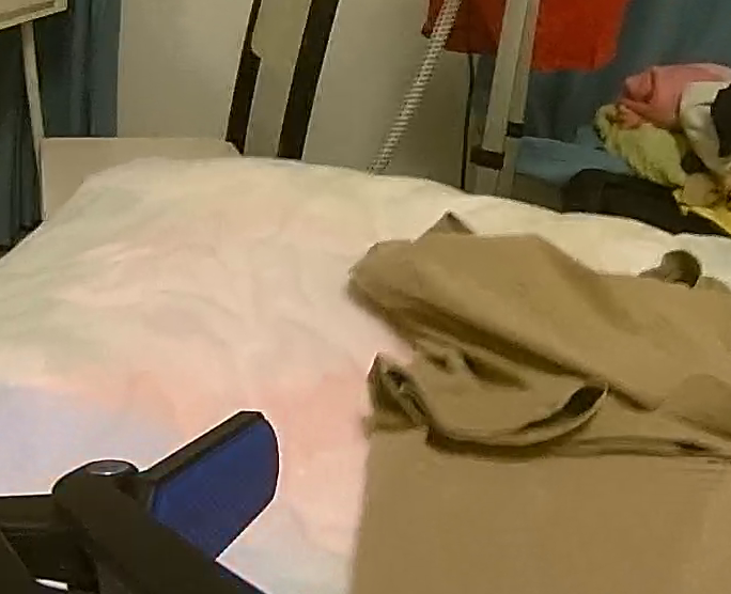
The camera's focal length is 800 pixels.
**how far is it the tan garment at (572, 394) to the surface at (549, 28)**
100.1 centimeters

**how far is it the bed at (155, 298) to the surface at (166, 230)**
9.8 centimeters

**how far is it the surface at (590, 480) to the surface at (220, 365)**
21.3 centimeters

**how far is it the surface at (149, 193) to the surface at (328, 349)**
24.8 centimeters

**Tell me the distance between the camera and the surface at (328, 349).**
47.8 centimeters

